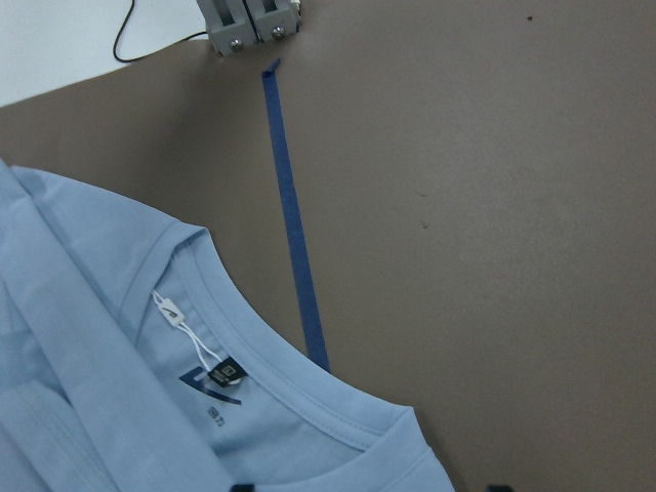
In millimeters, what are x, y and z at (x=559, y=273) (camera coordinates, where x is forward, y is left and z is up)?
(241, -117, -15)

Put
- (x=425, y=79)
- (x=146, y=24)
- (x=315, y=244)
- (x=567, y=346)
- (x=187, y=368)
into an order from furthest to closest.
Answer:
1. (x=146, y=24)
2. (x=425, y=79)
3. (x=315, y=244)
4. (x=187, y=368)
5. (x=567, y=346)

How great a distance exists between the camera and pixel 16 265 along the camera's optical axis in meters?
0.308

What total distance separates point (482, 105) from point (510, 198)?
7.1cm

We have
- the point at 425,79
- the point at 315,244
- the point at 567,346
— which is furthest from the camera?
the point at 425,79

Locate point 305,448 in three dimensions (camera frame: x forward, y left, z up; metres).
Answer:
(0.224, 0.011, -0.097)

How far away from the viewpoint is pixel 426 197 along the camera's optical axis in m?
0.276

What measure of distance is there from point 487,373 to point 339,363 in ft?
0.235

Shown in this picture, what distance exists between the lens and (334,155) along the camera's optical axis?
0.303 meters

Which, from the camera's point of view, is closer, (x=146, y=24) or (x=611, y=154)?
(x=611, y=154)

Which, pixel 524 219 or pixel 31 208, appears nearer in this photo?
pixel 524 219

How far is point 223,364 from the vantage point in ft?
0.818

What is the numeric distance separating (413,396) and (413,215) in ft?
0.329

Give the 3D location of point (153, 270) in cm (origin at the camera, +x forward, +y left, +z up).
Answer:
(28.7, 10.7, -1.6)

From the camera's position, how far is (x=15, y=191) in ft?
1.084

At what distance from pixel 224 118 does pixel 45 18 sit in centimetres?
48.7

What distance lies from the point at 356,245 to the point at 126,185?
0.170 m

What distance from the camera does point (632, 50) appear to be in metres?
0.296

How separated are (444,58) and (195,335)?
0.242 meters

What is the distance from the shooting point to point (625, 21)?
307 mm

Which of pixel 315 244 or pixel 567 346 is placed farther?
pixel 315 244

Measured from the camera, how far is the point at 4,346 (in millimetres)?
284

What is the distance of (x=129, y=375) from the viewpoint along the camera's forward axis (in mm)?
258
